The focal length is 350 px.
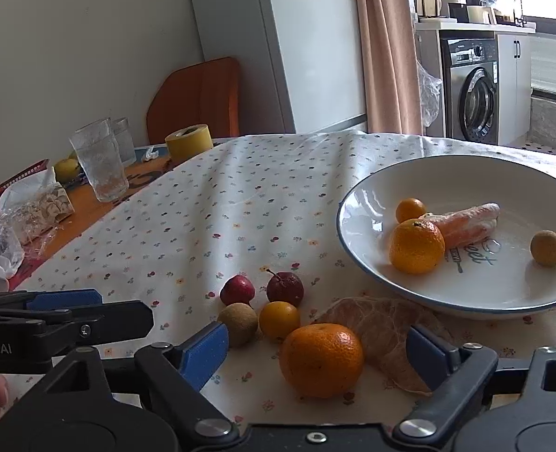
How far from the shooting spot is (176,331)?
0.235 meters

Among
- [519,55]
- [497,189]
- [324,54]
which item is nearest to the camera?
[497,189]

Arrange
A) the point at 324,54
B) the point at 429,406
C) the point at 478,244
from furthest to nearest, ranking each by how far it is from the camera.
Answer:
the point at 324,54, the point at 478,244, the point at 429,406

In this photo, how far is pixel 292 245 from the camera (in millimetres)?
296

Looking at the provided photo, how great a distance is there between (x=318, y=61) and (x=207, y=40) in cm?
51.1

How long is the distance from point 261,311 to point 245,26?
1.063 metres

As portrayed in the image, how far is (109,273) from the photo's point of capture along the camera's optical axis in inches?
12.78

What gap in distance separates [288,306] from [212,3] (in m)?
1.270

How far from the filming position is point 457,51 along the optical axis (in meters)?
1.351

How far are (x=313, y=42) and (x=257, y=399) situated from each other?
3.470ft

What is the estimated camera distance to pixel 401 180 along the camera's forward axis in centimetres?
29.8

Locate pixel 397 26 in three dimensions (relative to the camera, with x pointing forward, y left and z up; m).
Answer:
(1.053, -0.406, 0.726)

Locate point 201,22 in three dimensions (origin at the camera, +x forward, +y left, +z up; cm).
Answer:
(120.4, 32.4, 81.3)

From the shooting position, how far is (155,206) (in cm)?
44.0

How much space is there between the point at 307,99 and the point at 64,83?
35.64 inches

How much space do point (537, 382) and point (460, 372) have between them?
20 millimetres

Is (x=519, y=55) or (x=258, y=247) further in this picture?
(x=519, y=55)

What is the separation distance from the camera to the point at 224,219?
35.0 centimetres

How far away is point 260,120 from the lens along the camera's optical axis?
1144mm

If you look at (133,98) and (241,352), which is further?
(133,98)

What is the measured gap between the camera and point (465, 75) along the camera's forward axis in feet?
4.689

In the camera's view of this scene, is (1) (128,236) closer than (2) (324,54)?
Yes

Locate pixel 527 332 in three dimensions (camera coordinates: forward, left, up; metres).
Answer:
(0.162, -0.148, -0.063)
